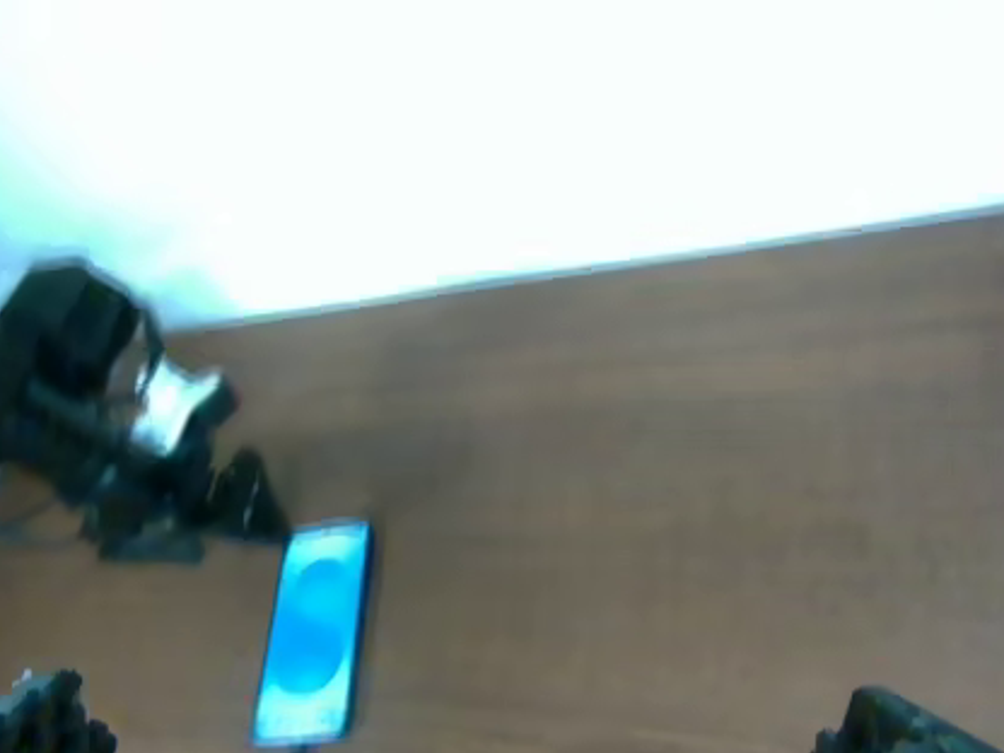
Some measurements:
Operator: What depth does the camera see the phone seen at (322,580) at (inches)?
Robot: About 23.0 inches.
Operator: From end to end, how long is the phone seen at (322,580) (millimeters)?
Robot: About 164 millimeters.
